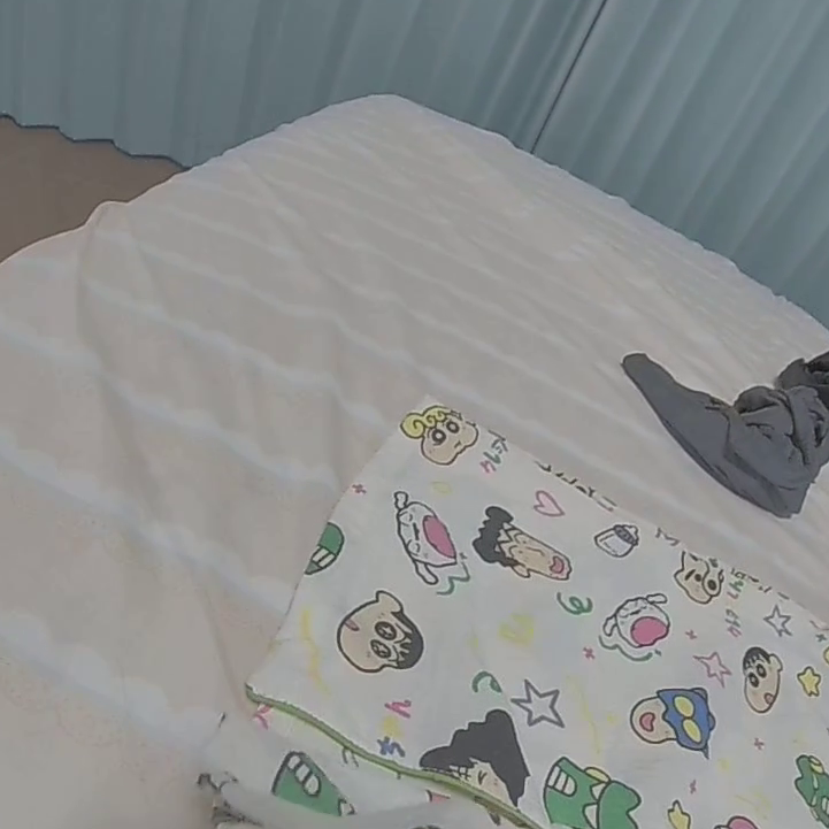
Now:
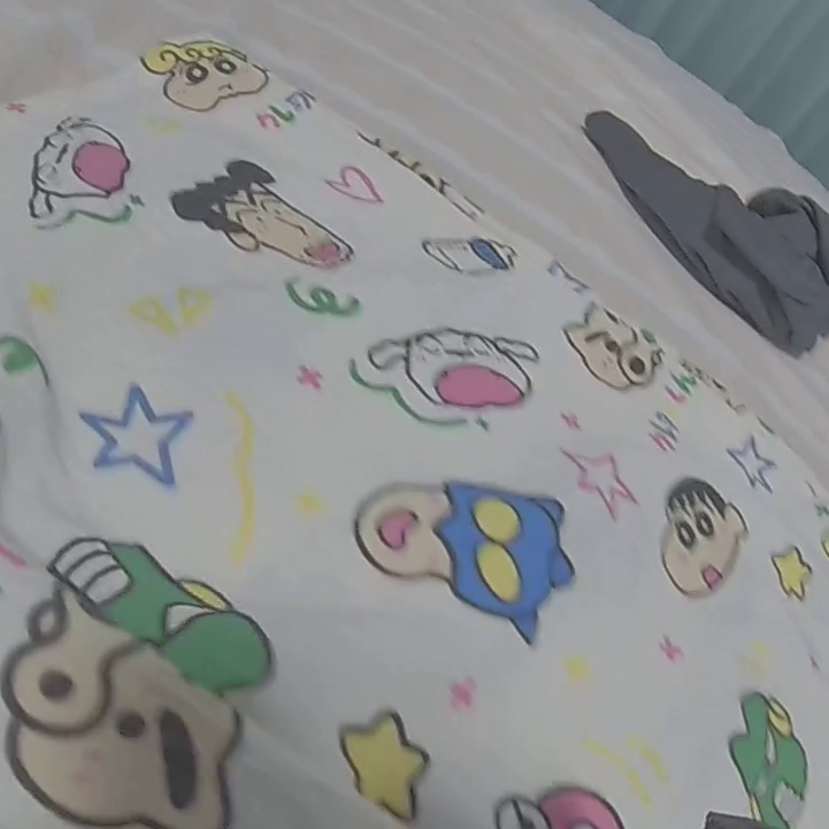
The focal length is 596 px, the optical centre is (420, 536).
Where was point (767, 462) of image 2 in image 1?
[785, 618]
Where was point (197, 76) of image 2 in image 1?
[439, 438]
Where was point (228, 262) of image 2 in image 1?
[523, 589]
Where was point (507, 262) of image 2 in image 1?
[635, 538]
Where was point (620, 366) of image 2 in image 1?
[703, 588]
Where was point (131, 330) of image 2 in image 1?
[511, 648]
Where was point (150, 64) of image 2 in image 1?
[407, 432]
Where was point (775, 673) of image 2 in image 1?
[809, 742]
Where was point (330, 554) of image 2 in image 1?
[629, 740]
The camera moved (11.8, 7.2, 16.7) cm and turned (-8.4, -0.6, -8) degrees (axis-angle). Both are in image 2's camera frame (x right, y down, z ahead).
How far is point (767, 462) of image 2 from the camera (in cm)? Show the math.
Same point in image 1: (785, 618)
Lens distortion: too large to triangulate
Depth by eye ≈ 23.7 cm
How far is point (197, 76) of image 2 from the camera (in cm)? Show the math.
Same point in image 1: (439, 438)
Lens distortion: too large to triangulate
Depth by eye ≈ 19.7 cm
